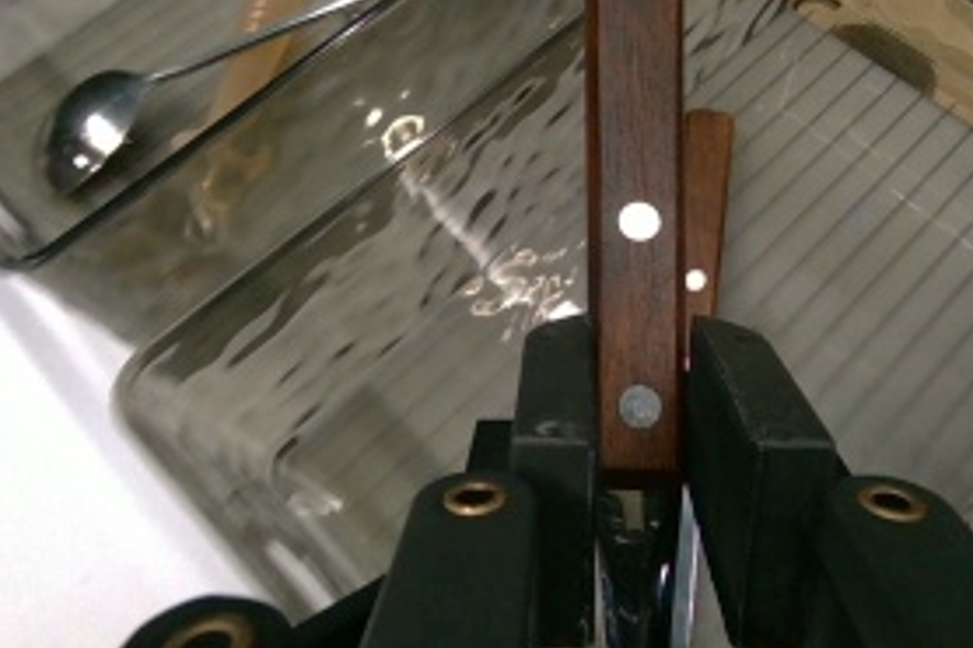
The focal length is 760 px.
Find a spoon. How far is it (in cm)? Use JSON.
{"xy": [85, 131], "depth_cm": 25.5}
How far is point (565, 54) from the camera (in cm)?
19.3
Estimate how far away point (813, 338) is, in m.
0.230
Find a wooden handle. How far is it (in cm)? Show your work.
Location: (631, 29)
Edge pixels: (589, 194), (680, 194)
Apparent size = 680 - 589 = 91 px
Physical size ≈ 1.1 cm
Distance from the camera = focal length · physical size / apparent size = 760 · 1.1 / 91 = 9.2 cm
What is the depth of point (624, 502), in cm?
9.0
